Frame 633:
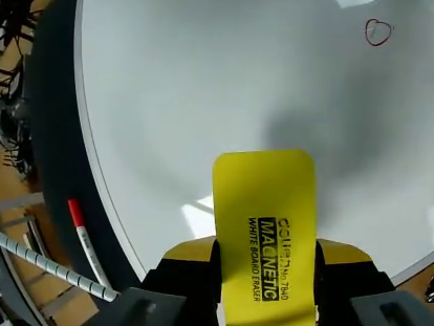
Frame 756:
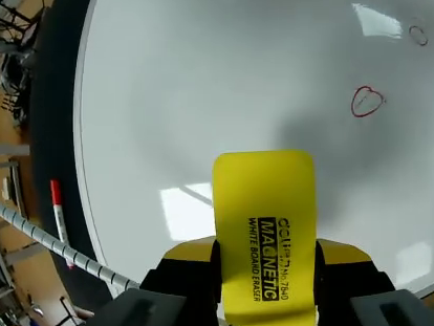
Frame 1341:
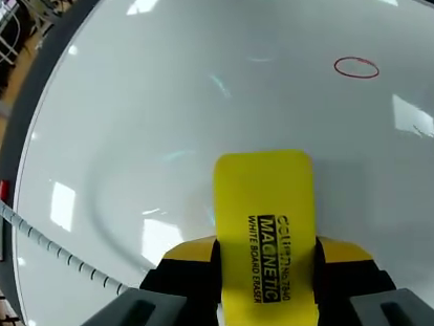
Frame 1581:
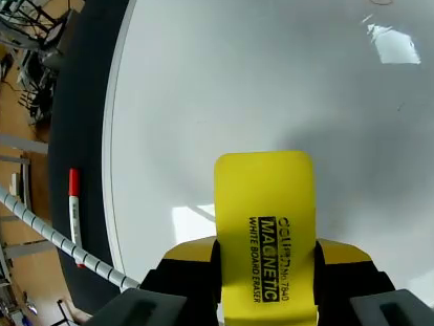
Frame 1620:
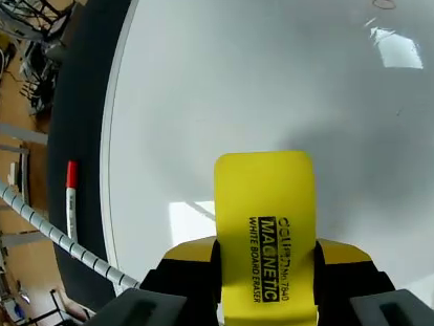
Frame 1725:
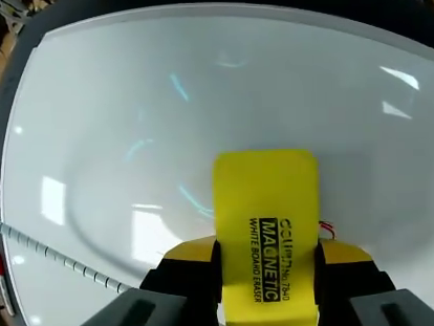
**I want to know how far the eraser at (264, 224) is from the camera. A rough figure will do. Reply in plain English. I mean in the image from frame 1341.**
4 in, roughly.

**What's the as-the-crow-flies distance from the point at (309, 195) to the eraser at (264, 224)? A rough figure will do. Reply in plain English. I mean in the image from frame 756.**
It comes to 1 in.

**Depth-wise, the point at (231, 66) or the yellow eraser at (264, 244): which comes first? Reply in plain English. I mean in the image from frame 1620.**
The yellow eraser at (264, 244) is nearer.

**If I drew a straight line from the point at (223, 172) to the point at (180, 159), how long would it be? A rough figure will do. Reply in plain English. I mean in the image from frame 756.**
About 5 in.

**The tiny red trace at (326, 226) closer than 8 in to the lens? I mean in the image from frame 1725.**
yep

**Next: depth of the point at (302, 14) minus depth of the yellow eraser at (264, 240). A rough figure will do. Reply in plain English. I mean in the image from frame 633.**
3 in behind.

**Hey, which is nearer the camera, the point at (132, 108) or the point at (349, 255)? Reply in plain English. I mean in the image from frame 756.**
It looks like the point at (349, 255) is nearer.

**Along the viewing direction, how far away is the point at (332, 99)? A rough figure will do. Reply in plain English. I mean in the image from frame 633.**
That's 7 in.

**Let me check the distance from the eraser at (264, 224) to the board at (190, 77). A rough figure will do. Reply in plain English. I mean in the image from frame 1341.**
roughly 5 in

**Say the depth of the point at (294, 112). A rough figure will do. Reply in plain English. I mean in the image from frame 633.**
Roughly 7 in from the viewpoint.

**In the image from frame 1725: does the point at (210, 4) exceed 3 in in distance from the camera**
yep

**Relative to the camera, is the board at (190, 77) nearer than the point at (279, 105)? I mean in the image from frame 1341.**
nope

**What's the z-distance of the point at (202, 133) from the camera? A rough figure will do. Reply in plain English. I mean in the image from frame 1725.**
Around 5 in.

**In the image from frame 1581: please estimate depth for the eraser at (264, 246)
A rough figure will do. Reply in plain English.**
4 in.

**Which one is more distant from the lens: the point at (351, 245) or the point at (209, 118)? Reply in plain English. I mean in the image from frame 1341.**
The point at (209, 118).

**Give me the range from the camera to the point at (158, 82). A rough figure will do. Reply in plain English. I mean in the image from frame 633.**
Looks like 8 in.

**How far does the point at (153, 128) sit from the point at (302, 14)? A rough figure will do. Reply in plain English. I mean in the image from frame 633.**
About 7 in apart.

